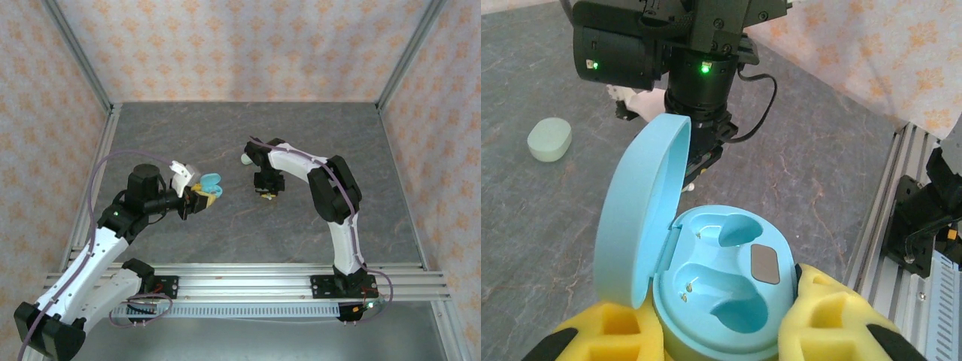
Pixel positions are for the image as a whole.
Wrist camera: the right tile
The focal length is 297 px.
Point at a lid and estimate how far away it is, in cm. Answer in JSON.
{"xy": [643, 204], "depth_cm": 5.6}
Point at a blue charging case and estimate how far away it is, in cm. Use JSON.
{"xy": [729, 294], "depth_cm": 8.1}
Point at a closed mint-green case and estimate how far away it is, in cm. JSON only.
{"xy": [549, 138], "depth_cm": 35.3}
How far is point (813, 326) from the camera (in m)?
0.069
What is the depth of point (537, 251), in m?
0.297
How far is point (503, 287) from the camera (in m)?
0.270
